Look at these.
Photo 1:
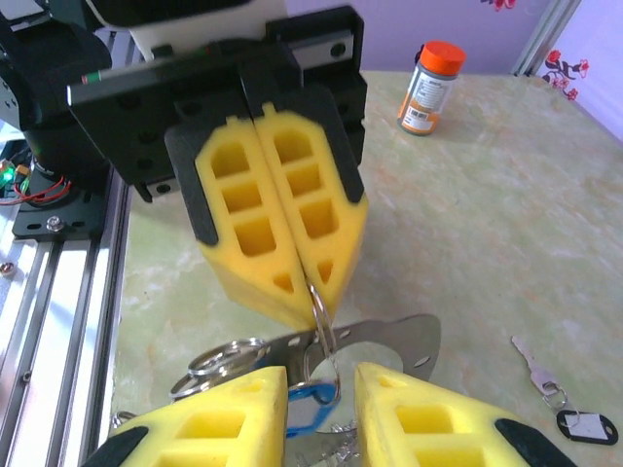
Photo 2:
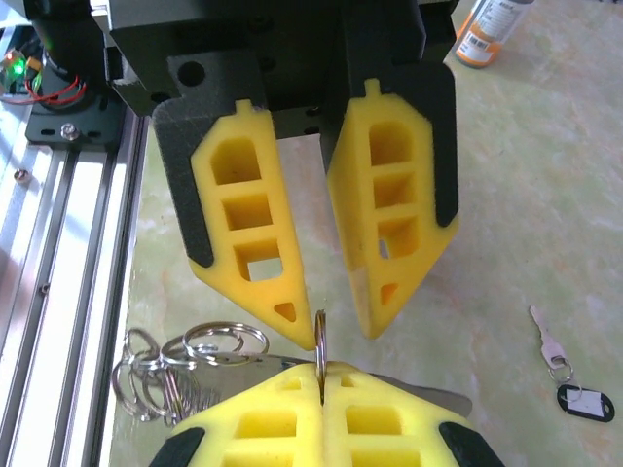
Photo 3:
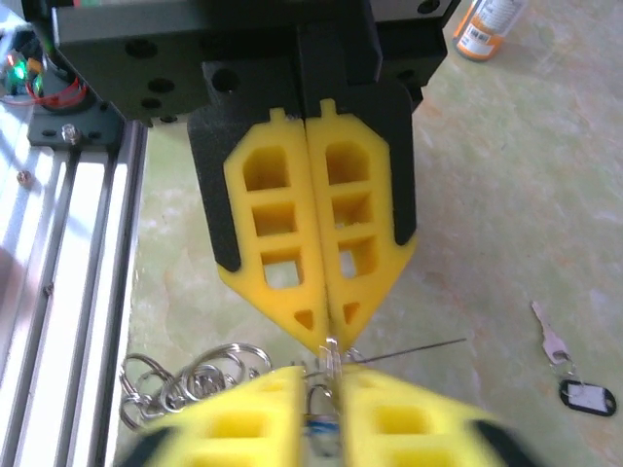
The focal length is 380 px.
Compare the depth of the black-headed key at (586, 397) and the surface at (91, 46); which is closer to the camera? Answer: From the camera's viewpoint, the closer of the black-headed key at (586, 397) and the surface at (91, 46) is the surface at (91, 46).
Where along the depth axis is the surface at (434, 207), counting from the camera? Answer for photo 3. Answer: The distance between the camera and the surface at (434, 207) comes out to 0.354 m.
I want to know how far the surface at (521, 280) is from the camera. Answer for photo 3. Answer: Looking through the camera, the surface at (521, 280) is about 0.335 m away.
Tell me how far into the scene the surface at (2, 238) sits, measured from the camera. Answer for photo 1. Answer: The depth of the surface at (2, 238) is 0.326 m.
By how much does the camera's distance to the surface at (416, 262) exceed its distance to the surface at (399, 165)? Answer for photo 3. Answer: The surface at (416, 262) is farther from the camera than the surface at (399, 165) by 0.231 m.
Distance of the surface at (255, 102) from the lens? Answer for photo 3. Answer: From where the picture was taken, the surface at (255, 102) is about 0.089 m away.
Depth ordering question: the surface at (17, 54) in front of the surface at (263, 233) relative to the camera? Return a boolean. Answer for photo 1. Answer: false
